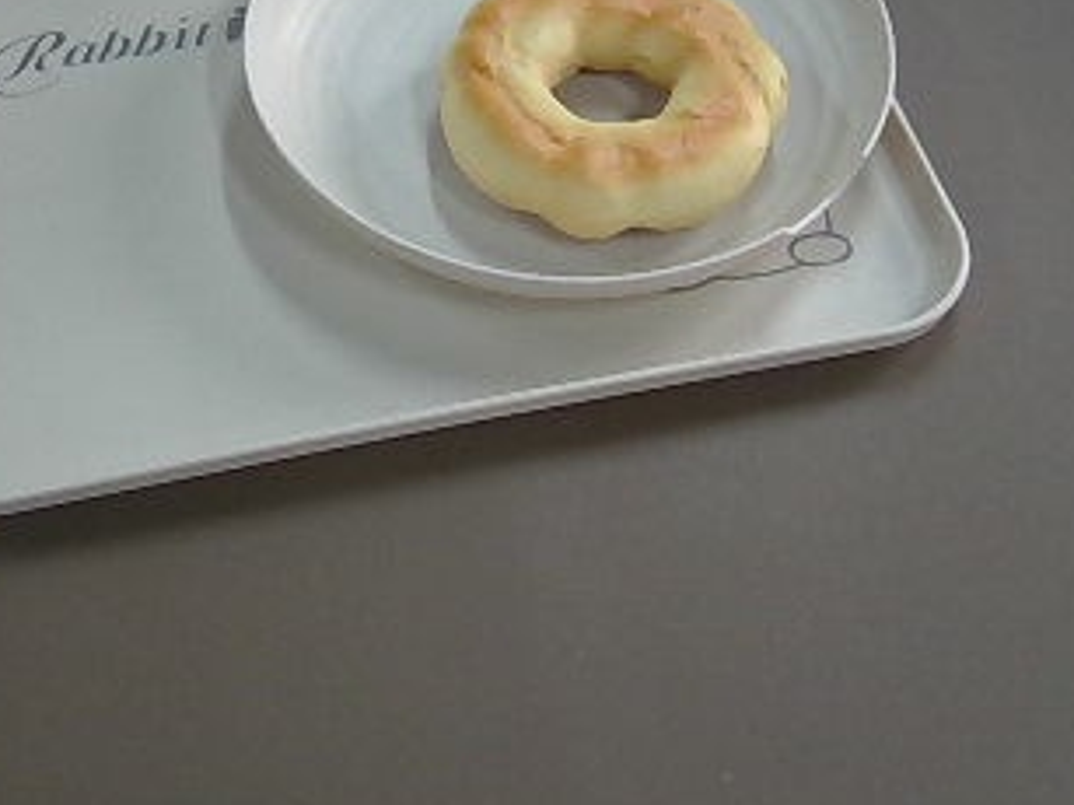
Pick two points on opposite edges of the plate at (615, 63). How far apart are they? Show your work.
Real span ~ 19.6 cm
Edge pixels: (246, 63), (893, 63)
Apparent span = 893 - 246 = 647 px
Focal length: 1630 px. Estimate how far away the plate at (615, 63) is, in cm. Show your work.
Distance = focal length * real span / apparent span = 1630 * 19.6 / 647 = 49.4 cm
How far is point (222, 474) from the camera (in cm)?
42.8
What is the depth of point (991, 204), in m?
0.49
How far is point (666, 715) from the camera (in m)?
0.39
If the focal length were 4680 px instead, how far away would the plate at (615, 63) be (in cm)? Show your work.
Distance = focal length * real span / apparent span = 4680 * 19.6 / 647 = 141.8 cm
